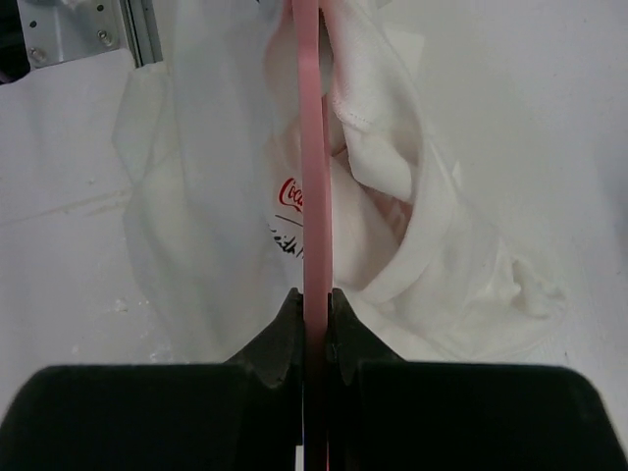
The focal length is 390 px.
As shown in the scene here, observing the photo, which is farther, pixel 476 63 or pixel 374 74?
pixel 476 63

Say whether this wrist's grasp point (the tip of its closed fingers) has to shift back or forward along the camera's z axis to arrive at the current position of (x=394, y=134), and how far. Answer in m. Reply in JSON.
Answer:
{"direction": "forward", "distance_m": 0.029}

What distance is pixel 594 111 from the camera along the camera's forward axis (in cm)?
32.4

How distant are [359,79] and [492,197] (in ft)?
0.69

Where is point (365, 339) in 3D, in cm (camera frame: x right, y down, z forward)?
(1.2, 2.5, 9.5)

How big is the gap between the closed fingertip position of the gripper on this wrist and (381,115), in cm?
8.4

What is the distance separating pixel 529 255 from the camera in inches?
12.33

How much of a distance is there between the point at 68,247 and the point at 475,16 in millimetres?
404

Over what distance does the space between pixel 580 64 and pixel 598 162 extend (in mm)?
87

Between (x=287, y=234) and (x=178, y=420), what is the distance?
216 millimetres

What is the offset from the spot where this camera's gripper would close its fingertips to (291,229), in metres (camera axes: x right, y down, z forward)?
(-0.015, -0.029, 0.096)

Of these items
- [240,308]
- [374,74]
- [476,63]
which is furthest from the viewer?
[476,63]

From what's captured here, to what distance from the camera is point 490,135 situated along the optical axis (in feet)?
1.06

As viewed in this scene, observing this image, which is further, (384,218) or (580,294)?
(580,294)

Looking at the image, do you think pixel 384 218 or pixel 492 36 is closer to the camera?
pixel 384 218

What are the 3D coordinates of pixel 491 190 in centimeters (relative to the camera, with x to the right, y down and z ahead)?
(14.3, -3.9, 31.9)

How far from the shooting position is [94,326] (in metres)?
0.32

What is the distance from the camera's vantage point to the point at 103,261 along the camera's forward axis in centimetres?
32.0

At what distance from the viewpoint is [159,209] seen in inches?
11.39

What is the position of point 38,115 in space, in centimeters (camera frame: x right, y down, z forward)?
(-24.6, -10.8, 33.5)

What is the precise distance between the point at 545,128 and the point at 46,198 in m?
0.43

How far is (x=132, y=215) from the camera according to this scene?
291 mm

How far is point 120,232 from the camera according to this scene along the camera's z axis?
322 millimetres

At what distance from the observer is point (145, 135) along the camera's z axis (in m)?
0.30

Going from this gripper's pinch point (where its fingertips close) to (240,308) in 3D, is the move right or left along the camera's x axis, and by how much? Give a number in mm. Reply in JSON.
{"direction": "left", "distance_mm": 58}

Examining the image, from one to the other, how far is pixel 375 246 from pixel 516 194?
145 mm

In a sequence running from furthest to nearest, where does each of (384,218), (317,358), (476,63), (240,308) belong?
(476,63)
(240,308)
(384,218)
(317,358)
